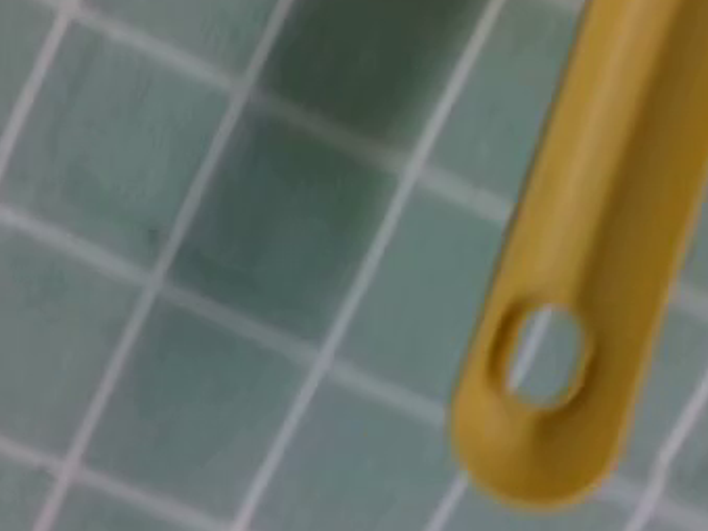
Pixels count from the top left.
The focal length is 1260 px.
Give the depth of the surface at 61,153 relative to the camera.
A. 14.7 cm
B. 31.2 cm
=> B
Tell me the distance between the camera and the surface at 92,216.
A. 69.1 cm
B. 31.5 cm
C. 21.2 cm
D. 46.6 cm
=> B
Kindly provide the distance between the surface at 387,299 and the surface at 61,153.
A. 5.0 cm
B. 15.6 cm
C. 8.9 cm
D. 2.9 cm
=> C
How much distance separates the camera from the surface at 360,61?
A. 30.3 cm
B. 14.9 cm
C. 7.3 cm
D. 61.7 cm
=> A
Give me the depth of the surface at 531,107.
A. 88.8 cm
B. 43.4 cm
C. 62.1 cm
D. 30.4 cm
=> D
i need the depth for the surface at 560,335
A. 31.7 cm
B. 20.3 cm
=> A
What distance is the surface at 387,299 from the camera at?
A. 31.8 cm
B. 63.8 cm
=> A
